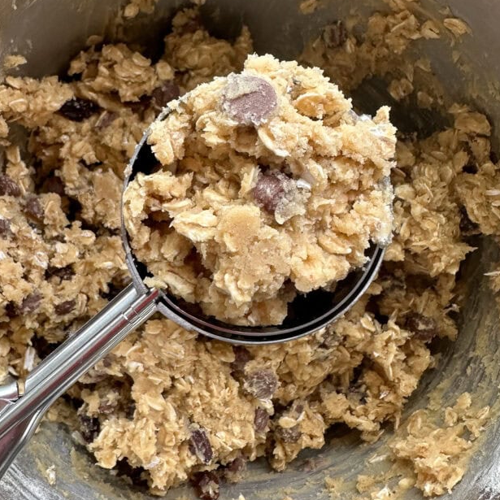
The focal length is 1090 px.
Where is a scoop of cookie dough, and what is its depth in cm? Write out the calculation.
Pixel: (260, 190)
Edges: (145, 280), (385, 108)
Size in pixels = √((385 - 145)² + (280 - 108)²) = 295 px
True size ≈ 5.9 cm
Distance = focal length · true size / size in pixels = 1090 · 5.9 / 295 = 21.8 cm
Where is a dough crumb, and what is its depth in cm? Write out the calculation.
Pixel: (441, 445)
Edges: (416, 485), (471, 397)
Size in pixels = √((471 - 416)² + (485 - 397)²) = 104 px
True size ≈ 2.3 cm
Distance = focal length · true size / size in pixels = 1090 · 2.3 / 104 = 24.1 cm
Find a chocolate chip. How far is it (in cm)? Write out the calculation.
Pixel: (249, 99)
Edges: (225, 80), (271, 115)
Size in pixels = √((271 - 225)² + (115 - 80)²) = 58 px
True size ≈ 1.1 cm
Distance = focal length · true size / size in pixels = 1090 · 1.1 / 58 = 20.7 cm
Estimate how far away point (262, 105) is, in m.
0.213
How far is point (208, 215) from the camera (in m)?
0.215
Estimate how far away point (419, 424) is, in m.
0.250
